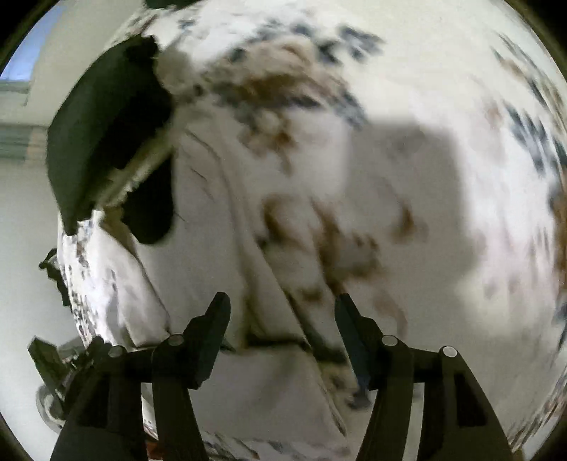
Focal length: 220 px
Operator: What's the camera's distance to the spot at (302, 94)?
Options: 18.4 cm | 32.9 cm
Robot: 18.4 cm
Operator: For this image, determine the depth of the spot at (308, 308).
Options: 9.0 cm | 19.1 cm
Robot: 19.1 cm
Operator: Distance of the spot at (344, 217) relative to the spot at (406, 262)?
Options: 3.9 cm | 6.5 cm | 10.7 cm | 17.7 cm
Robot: 6.5 cm
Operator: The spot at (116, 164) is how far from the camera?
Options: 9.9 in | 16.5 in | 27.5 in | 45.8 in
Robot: 9.9 in
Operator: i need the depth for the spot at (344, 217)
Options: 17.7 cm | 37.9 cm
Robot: 17.7 cm
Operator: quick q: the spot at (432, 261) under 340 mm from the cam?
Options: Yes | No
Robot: Yes
